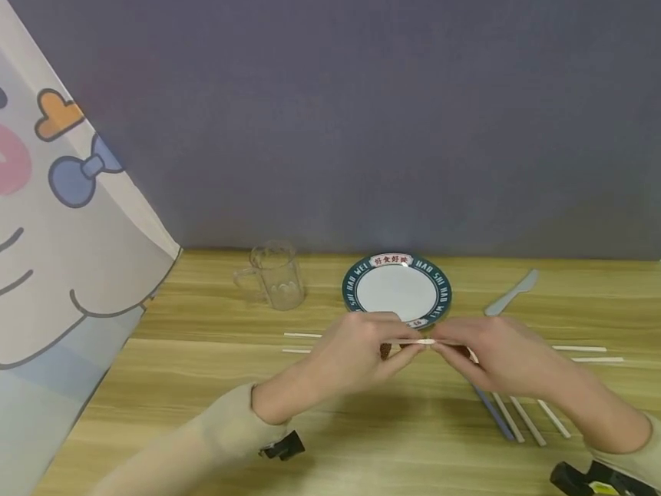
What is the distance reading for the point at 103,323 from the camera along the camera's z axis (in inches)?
22.31

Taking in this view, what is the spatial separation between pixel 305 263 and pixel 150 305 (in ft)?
0.999

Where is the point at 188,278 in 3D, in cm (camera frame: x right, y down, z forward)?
(-28.6, 6.8, 71.1)

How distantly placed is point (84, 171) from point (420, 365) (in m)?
0.612

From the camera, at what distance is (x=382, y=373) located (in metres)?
0.357

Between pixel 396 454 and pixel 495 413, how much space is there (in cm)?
15.3

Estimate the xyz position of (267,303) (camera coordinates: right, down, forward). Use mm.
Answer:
(-116, 113, 644)

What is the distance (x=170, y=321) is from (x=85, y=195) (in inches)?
10.54

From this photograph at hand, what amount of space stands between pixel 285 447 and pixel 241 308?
1.058 feet

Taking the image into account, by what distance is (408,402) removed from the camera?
1.652 feet

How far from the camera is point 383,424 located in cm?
48.1

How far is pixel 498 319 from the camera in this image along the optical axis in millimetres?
344

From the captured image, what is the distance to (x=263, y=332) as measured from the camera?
60.7 centimetres

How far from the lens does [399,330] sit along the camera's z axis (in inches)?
14.09

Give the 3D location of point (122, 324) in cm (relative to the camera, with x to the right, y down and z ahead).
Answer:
(-35.7, 14.5, 61.4)

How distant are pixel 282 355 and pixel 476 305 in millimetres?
356

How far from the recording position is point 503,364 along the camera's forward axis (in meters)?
0.324

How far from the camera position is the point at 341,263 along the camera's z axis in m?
0.735
